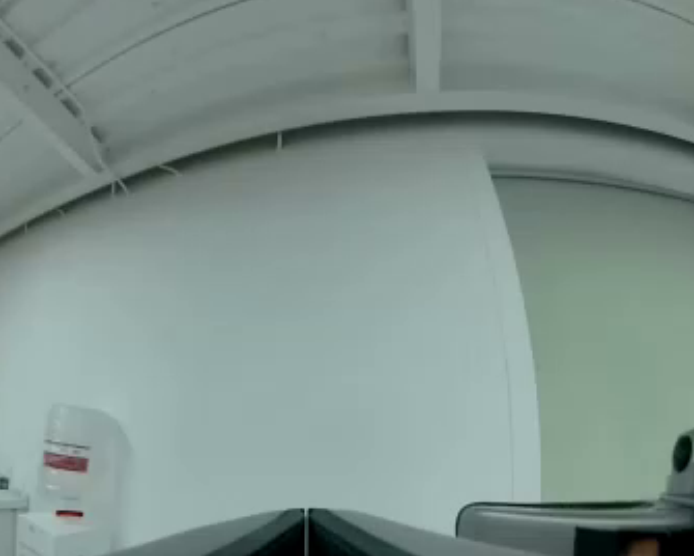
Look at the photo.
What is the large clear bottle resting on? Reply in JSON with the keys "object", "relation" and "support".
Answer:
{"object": "large clear bottle", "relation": "on", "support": "white box-like unit"}
The white container seen at <77, 461> is how far from the camera? Reply in plain English.
Answer:
Depth: 0.77m.
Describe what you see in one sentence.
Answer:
I see a plain white wall under a pale beamed ceiling, with a large clear bottle with a red label at the lower left, a greenish panel on the right, and dark gripper parts and grey equipment along the bottom edge.
Pixel <349, 465> or pixel <479, 208>: which one is nearer the camera? Reply in plain English.
Answer:
Pixel <349, 465> is in front.
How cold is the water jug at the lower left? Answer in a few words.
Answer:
Can't tell from the photo.
